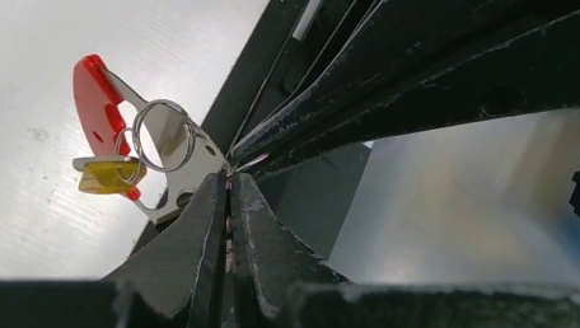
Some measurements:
The spot at column 204, row 107 nearer to the lens than the spot at column 531, row 14?
[1] Yes
[2] No
2
Taking depth into account, what's the distance between the spot at column 186, row 102 and the spot at column 216, row 111?
[1] 3 centimeters
[2] 6 centimeters
[3] 2 centimeters
1
Given the spot at column 186, row 102 and the spot at column 323, row 0, return the one farther from the camera.
[1] the spot at column 323, row 0
[2] the spot at column 186, row 102
1
Give me the range from the camera to the spot at column 216, row 111.
[1] 14 centimeters
[2] 33 centimeters
[3] 21 centimeters
[4] 51 centimeters
4
Estimate the camera's range to the spot at column 557, row 42.
[1] 11 centimeters
[2] 46 centimeters
[3] 23 centimeters
1
Give me the depth of the spot at column 321, row 123.
[1] 15 centimeters
[2] 23 centimeters
1
